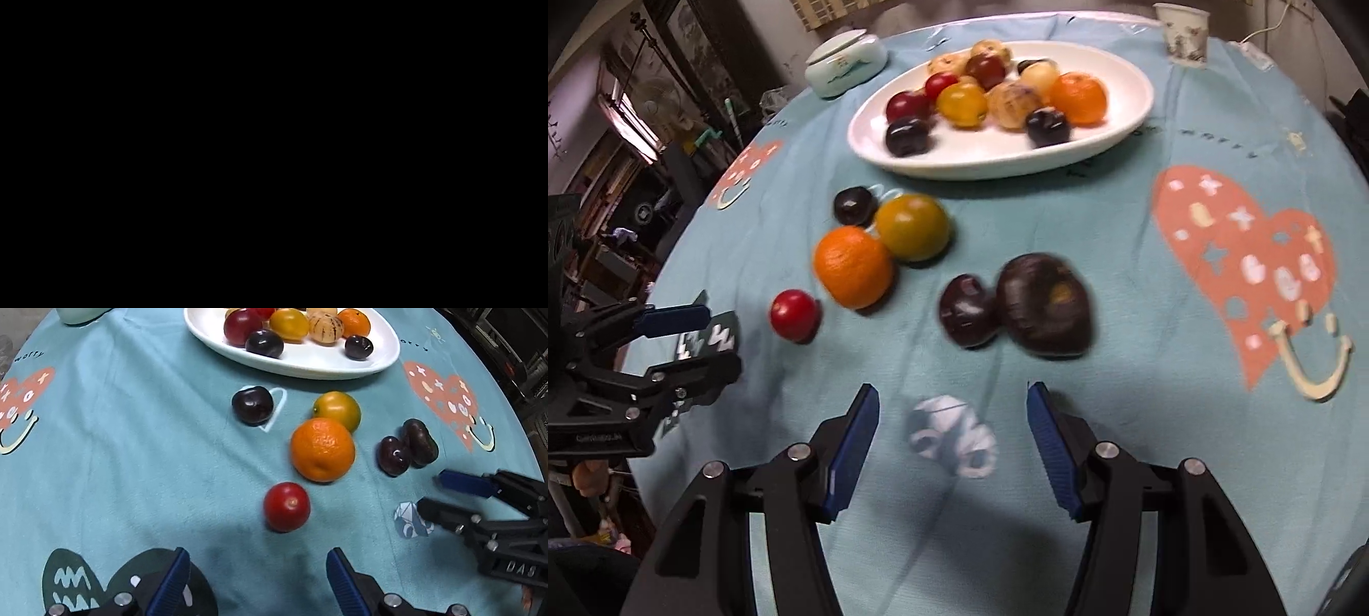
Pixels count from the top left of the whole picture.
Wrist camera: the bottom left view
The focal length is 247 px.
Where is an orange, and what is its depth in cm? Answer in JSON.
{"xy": [322, 449], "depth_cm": 15.1}
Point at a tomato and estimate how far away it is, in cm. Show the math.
Pixel: (286, 507)
Opposite edges: (281, 482), (291, 531)
Span in the image = sqrt((291 - 281)^2 + (531 - 482)^2) = 50 px
Physical span ≈ 3.1 cm
Depth = focal length * physical span / span in the image = 247 * 3.1 / 50 = 15.3 cm
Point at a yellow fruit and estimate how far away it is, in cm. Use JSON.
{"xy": [338, 410], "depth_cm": 17.1}
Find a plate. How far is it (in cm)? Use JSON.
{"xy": [329, 361], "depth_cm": 22.6}
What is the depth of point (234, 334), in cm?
20.5
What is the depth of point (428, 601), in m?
0.149
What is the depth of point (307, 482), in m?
0.180
